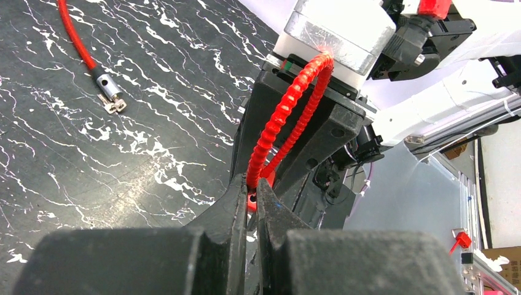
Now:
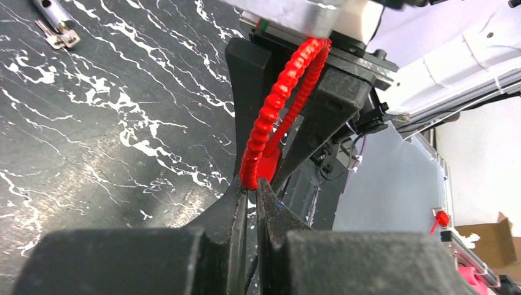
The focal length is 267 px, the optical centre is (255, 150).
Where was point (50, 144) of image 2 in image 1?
[106, 185]
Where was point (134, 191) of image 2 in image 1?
[165, 218]
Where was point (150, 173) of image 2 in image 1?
[177, 204]
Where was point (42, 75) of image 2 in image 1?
[101, 134]
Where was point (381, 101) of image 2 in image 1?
[376, 134]
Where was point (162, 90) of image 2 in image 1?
[186, 136]
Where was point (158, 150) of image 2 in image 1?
[183, 185]
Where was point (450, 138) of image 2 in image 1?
[498, 150]
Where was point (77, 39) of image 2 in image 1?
[124, 105]
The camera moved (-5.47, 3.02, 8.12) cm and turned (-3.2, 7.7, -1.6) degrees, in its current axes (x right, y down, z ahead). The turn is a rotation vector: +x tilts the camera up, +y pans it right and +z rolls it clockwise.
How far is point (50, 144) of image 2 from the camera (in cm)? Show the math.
Match in image 1: (106, 185)
Lens distortion: small
With the camera's turn undone = (106, 185) rotated by (3.2, -7.7, 1.6) degrees = (55, 167)
Shift in y = 167 - 144 = 23 px
Pixels from centre = 167 - 150 = 17 px
Depth = (focal length * move down - pixels from centre * move ahead) / shift = (267 * 3.02 - 17 * 8.12) / 23 = (806.34 - 138.04) / 23 = 668.3 / 23 = 29.1 cm
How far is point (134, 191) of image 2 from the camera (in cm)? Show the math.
Match in image 1: (165, 218)
Lens distortion: small
With the camera's turn undone = (165, 218) rotated by (3.2, -7.7, 1.6) degrees = (123, 203)
Shift in y = 203 - 191 = 12 px
Pixels from centre = 203 - 150 = 53 px
Depth = (focal length * move down - pixels from centre * move ahead) / shift = (267 * 3.02 - 53 * 8.12) / 12 = (806.34 - 430.36) / 12 = 375.98 / 12 = 31.3 cm
